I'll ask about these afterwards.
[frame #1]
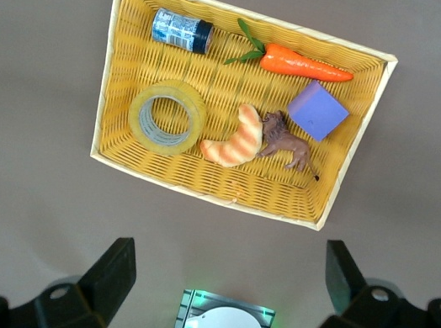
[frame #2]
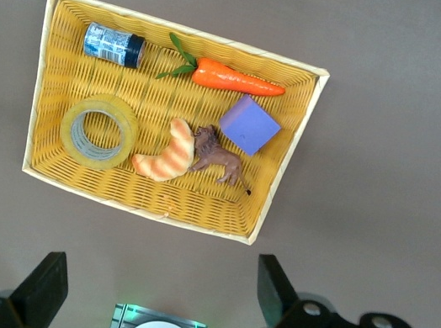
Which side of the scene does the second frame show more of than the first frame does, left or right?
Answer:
Right
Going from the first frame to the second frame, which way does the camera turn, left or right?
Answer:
Right
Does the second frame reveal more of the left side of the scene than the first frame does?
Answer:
No
